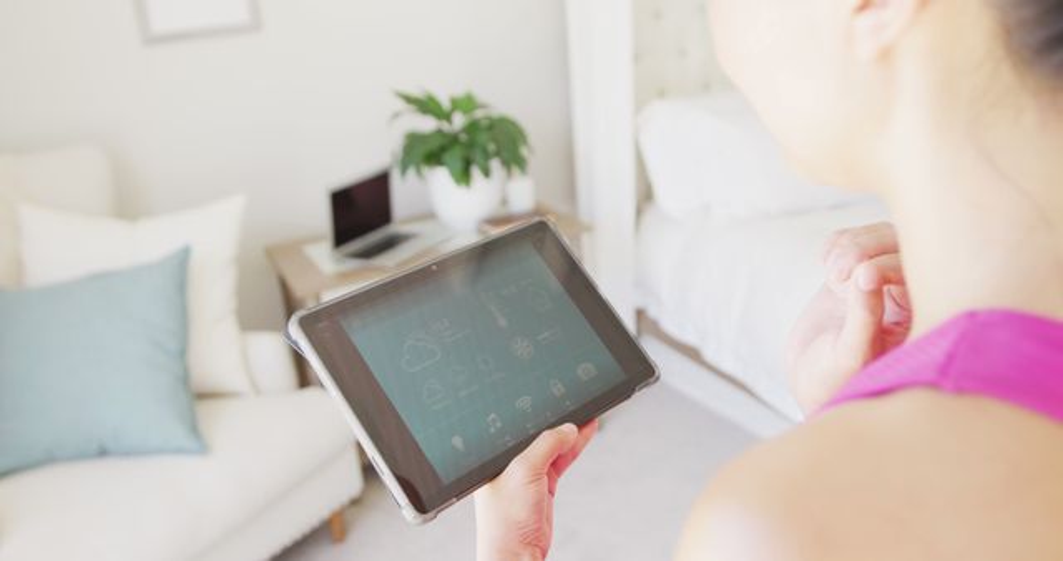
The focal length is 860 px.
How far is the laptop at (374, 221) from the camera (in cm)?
228.1
